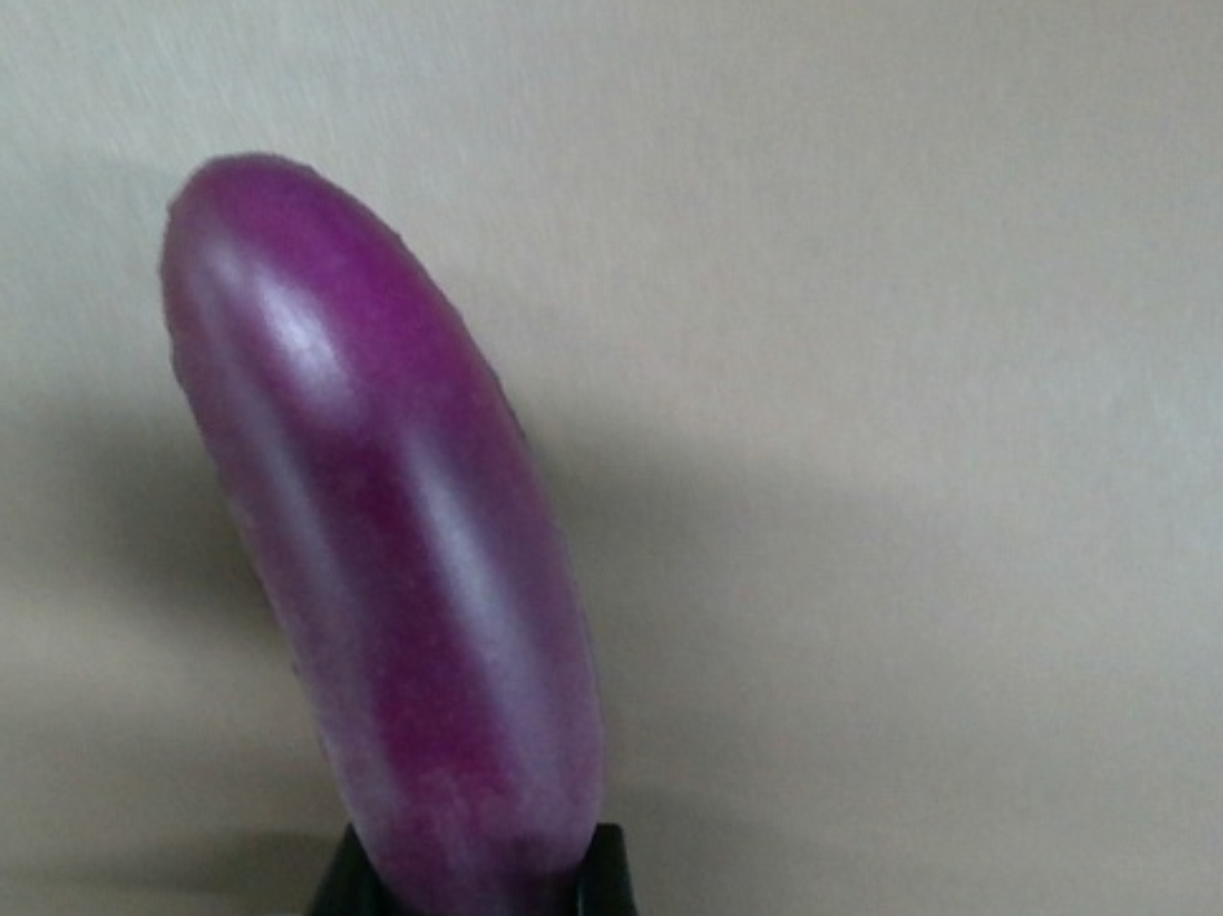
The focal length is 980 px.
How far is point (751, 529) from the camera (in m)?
0.17
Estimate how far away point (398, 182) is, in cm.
14.6
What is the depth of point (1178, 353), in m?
0.18
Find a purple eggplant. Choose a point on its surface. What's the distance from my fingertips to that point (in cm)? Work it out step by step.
Where the fingertips would meet: pixel (482, 880), depth ≈ 16.4 cm
Purple eggplant: pixel (353, 418), depth ≈ 11.1 cm
Ahead = object depth − fingertip depth = 11.1 − 16.4 = -5.3 cm
Right of the fingertips ≈ -1.1 cm
Down from the fingertips ≈ -7.3 cm
Distance = √(ahead² + right² + down²) = √((-5.3)² + (-1.1)² + (-7.3)²) = 9.1 cm
